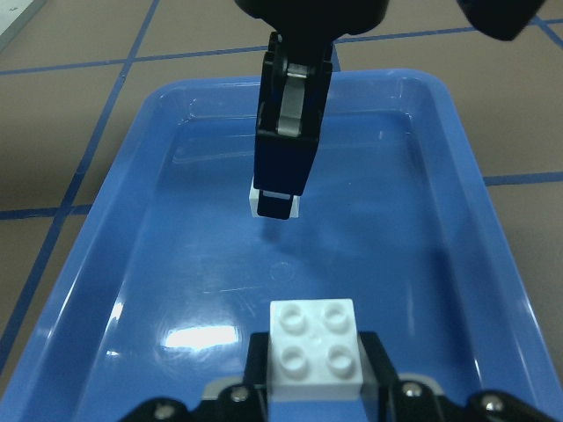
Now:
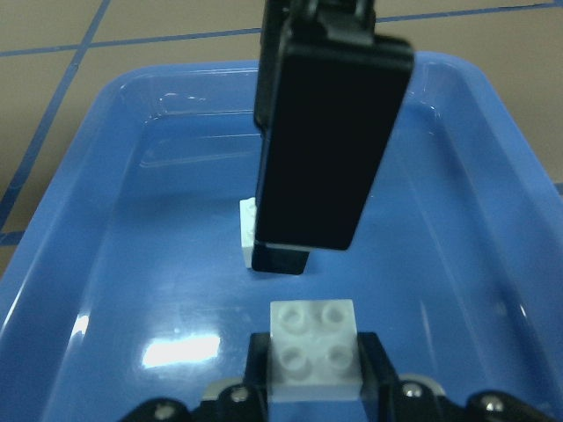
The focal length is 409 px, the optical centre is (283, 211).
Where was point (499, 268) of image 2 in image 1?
[437, 238]
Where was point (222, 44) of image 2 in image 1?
[241, 59]
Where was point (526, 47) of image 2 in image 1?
[499, 61]
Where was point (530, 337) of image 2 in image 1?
[451, 285]
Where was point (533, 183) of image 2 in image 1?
[465, 174]
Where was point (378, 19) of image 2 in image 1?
[375, 36]
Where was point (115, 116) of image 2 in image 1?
[156, 120]
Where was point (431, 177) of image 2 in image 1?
[398, 169]
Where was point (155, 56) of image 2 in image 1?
[186, 69]
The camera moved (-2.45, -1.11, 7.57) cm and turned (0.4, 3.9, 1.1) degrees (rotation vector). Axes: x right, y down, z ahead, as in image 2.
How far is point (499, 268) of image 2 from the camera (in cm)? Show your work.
In image 1: (437, 238)
Lens distortion: small
Without the rotation = (437, 238) rotated by (-0.4, -3.9, -1.1) degrees = (407, 238)
Parallax in x = 407 - 499 = -92 px
Pixels from centre = 407 - 283 = 124 px
Depth = (focal length · move right - pixels from centre · move ahead) / parallax = (409 · (-2.45) - 124 · 7.57) / (-92) = (-1002.05 - 938.68) / (-92) = -1940.73 / (-92) = 21.1 cm
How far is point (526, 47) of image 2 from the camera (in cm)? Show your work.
In image 1: (499, 61)
Lens distortion: small
Without the rotation = (499, 61) rotated by (-0.4, -3.9, -1.1) degrees = (461, 65)
Parallax in x = 461 - 526 = -65 px
Pixels from centre = 461 - 283 = 178 px
Depth = (focal length · move right - pixels from centre · move ahead) / parallax = (409 · (-2.45) - 178 · 7.57) / (-65) = (-1002.05 - 1347.46) / (-65) = -2349.51 / (-65) = 36.1 cm
